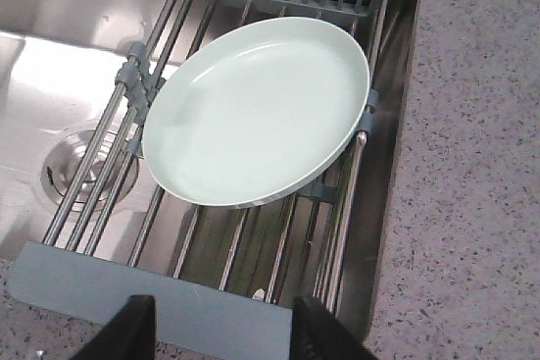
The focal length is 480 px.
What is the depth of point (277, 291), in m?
0.34
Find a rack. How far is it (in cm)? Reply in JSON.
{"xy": [199, 318], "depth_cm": 24.7}
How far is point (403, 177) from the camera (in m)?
0.29
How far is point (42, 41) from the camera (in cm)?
62.6
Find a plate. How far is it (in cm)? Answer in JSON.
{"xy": [256, 108], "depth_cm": 38.5}
